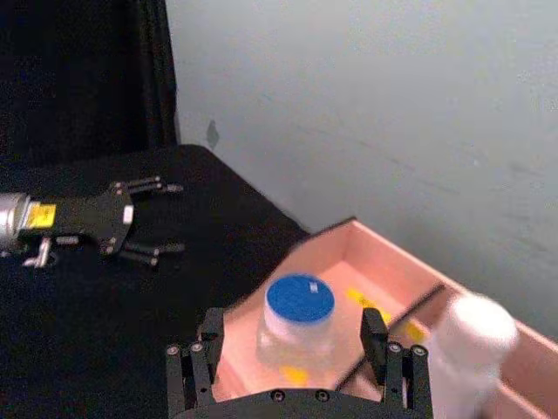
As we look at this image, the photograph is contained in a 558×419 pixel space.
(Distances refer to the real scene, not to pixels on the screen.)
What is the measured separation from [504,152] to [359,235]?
0.488ft

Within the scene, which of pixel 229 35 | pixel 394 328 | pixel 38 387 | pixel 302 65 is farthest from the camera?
pixel 229 35

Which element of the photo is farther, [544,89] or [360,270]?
[360,270]

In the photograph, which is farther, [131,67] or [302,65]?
[131,67]

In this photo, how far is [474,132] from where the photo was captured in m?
0.313

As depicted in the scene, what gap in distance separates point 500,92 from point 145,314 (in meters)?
0.430

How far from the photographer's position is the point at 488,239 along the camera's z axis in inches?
12.97

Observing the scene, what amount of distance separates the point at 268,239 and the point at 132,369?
267mm

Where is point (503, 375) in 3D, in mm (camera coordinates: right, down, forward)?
(182, 133, 273)

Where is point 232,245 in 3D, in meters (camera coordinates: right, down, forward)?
(-0.069, 0.056, 0.530)

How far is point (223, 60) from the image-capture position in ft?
2.174

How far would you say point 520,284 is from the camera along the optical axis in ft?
1.037

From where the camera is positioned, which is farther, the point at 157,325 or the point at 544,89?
the point at 157,325

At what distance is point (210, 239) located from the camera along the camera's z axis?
1.768 ft

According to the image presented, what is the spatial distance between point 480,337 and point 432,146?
0.739 ft

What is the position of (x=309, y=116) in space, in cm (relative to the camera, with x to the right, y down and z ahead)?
(4.7, -13.6, 50.0)

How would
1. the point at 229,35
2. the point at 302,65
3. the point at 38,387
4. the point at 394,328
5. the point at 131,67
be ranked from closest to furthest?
the point at 394,328, the point at 38,387, the point at 302,65, the point at 229,35, the point at 131,67

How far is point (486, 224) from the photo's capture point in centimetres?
32.8

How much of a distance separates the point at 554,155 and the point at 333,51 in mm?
266

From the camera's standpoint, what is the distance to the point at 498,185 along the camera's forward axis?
1.015 feet

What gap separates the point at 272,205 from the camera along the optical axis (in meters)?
0.638

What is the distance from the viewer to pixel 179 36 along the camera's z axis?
31.48 inches

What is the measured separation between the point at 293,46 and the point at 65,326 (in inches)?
18.10
